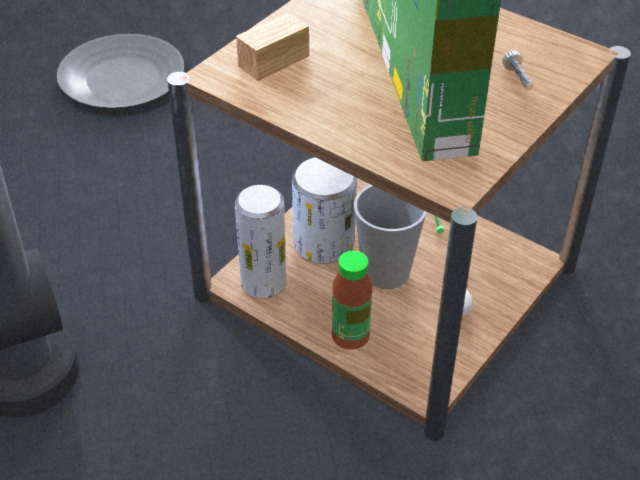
What depth does the camera see the block near 272,46 at? Reply in plain English.

Close to 96 cm.

What depth does the camera see the can near 323,211 at? Reply in plain English.

Close to 115 cm.

What depth does the camera see the cup near 387,244 at? Reply in plain English.

Close to 112 cm.

What depth does the camera see the spot at pixel 481,302 at? Reply in plain English.

Close to 117 cm.

What depth does the camera see the spot at pixel 288,418 at? Reply in plain English.

Close to 107 cm.

What depth does the camera see the spot at pixel 272,93 at? Reply in plain English.

Close to 96 cm.

